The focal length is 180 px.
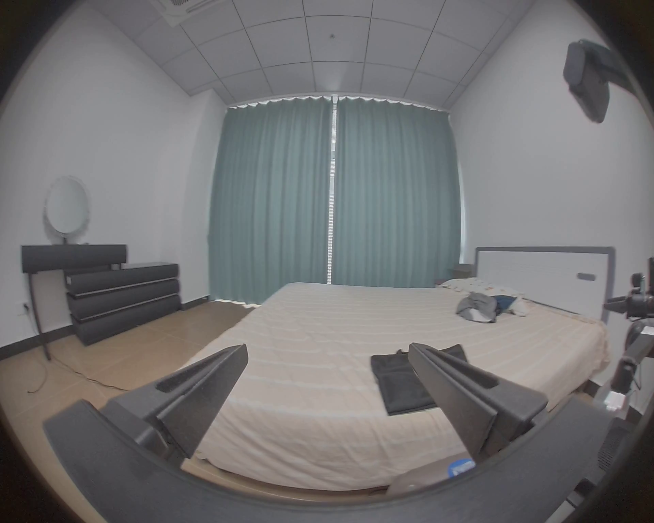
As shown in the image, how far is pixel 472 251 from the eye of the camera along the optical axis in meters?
1.72

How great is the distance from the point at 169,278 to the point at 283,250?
1.34 m

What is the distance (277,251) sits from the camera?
2.05 m

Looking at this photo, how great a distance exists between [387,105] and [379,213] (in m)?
1.63

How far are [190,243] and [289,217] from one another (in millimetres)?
1239

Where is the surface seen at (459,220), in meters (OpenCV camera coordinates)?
(1.713, -0.532, 1.919)

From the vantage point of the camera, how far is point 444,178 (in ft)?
6.20

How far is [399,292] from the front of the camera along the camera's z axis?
4.813 feet

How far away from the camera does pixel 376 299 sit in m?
1.24

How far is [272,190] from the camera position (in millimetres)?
2014

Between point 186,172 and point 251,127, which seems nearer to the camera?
point 186,172

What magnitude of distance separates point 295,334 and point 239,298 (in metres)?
1.80

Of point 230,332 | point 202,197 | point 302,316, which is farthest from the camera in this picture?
point 202,197

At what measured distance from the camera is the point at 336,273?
203.8 cm

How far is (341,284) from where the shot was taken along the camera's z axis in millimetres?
2032

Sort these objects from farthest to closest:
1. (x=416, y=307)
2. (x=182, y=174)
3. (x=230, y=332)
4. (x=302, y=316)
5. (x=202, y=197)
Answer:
(x=202, y=197), (x=182, y=174), (x=416, y=307), (x=302, y=316), (x=230, y=332)

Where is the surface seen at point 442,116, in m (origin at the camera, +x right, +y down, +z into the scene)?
(1.693, -2.122, 1.813)

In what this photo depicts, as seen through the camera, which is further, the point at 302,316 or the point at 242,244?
the point at 242,244

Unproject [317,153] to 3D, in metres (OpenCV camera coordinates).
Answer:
(-0.109, -1.336, 1.958)

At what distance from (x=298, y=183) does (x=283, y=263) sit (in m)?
0.97

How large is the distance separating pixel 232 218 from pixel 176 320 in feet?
4.43

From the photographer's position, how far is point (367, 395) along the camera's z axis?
33.6 cm

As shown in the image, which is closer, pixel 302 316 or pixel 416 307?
pixel 302 316
